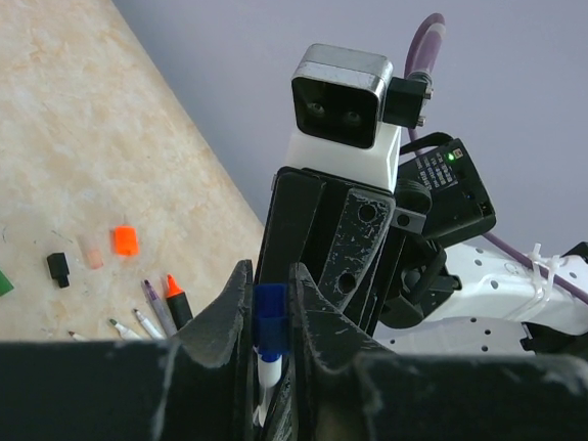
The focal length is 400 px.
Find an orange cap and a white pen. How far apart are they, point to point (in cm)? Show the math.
Orange cap: at (127, 246), depth ≈ 46.7 cm
White pen: at (147, 324), depth ≈ 44.8 cm
Difference across the image ≈ 9.2 cm
Depth difference = 46.7 - 44.8 = 1.9 cm
Total distance = sqrt(difference across the image^2 + depth difference^2) = sqrt(9.2^2 + 1.9^2) = 9.4 cm
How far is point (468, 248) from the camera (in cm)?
35.2
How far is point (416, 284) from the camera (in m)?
0.300
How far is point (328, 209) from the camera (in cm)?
19.0
